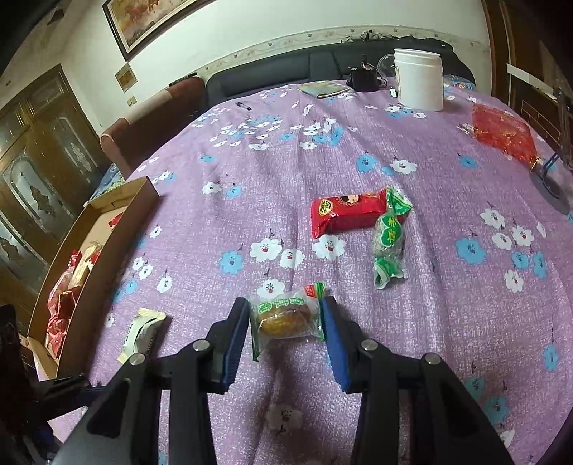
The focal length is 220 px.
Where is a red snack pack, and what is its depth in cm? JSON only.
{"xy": [359, 210], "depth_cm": 14.7}
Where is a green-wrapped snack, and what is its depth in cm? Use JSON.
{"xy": [389, 238], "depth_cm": 12.5}
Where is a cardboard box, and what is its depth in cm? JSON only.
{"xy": [136, 197], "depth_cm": 24.1}
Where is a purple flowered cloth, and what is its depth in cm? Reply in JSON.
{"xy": [466, 202], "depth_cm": 13.8}
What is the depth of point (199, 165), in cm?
30.4
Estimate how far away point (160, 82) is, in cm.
142.9
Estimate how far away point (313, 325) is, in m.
0.111
